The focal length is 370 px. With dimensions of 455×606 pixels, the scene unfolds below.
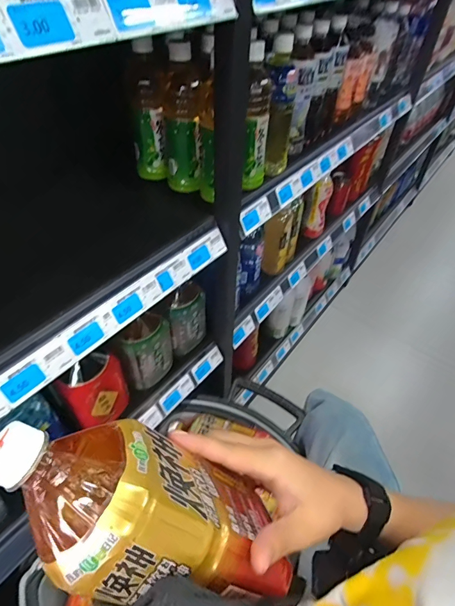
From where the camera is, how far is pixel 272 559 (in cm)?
23.5

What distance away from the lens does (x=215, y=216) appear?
57.7cm

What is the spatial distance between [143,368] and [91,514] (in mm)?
462

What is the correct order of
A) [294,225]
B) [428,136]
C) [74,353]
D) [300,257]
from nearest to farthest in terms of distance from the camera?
[74,353], [294,225], [300,257], [428,136]

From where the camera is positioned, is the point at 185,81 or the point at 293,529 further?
the point at 185,81

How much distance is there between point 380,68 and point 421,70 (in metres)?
0.351

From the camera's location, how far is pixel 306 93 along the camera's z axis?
676 mm

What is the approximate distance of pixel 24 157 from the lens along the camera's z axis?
1.974 feet

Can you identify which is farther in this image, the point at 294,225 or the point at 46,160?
the point at 294,225

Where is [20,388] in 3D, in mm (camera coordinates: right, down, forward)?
(-221, 91, 395)

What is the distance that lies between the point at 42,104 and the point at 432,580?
2.365ft

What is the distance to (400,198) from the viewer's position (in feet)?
6.611

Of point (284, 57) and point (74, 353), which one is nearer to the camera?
point (74, 353)

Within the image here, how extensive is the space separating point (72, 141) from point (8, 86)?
10.8 centimetres

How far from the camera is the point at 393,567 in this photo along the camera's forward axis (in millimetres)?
239

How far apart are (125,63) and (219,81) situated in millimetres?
209

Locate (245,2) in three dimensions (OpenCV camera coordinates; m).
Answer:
(0.019, -0.311, 0.384)

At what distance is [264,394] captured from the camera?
0.827 meters

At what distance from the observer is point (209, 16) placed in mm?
356

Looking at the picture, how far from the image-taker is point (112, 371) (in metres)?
0.602

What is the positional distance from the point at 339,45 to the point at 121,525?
32.58 inches

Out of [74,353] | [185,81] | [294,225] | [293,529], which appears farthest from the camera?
[294,225]

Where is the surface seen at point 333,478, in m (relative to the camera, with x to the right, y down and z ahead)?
(0.089, 0.146, 0.310)
